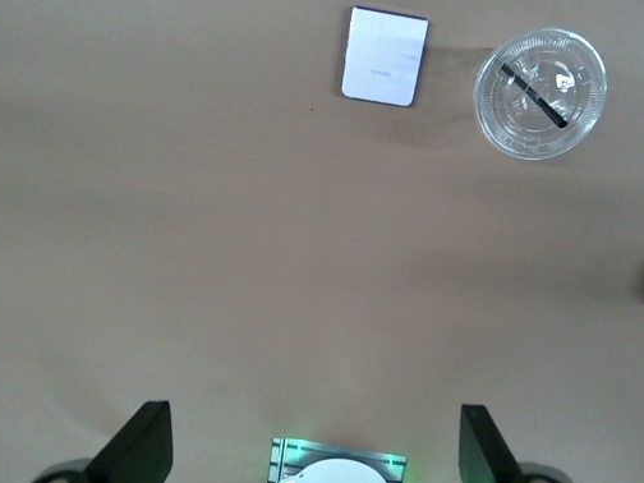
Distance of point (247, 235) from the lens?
About 59.7 cm
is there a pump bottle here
No
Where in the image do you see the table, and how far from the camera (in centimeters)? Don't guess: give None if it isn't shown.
(313, 431), 70.7 cm
